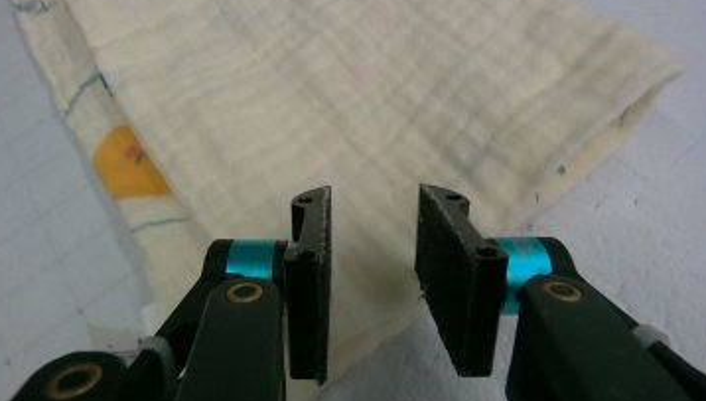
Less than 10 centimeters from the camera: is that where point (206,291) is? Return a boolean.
True
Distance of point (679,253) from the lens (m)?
0.117 meters.
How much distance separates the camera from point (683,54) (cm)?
14.5 centimeters.
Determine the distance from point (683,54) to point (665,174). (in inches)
1.9 inches.
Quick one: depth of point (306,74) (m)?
0.156 meters.
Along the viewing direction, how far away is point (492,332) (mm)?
73 millimeters.
